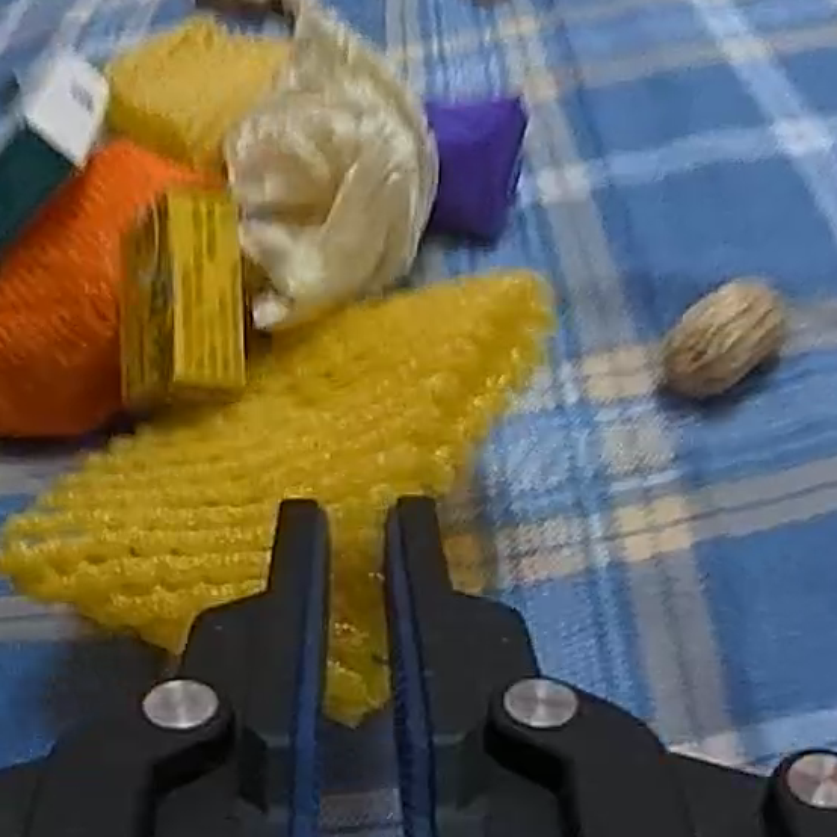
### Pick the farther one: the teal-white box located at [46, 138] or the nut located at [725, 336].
The teal-white box

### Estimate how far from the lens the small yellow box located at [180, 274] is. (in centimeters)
Around 17.7 centimeters

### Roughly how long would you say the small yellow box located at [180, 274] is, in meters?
Around 0.043 meters

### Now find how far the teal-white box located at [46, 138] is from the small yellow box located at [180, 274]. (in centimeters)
Around 5.7 centimeters

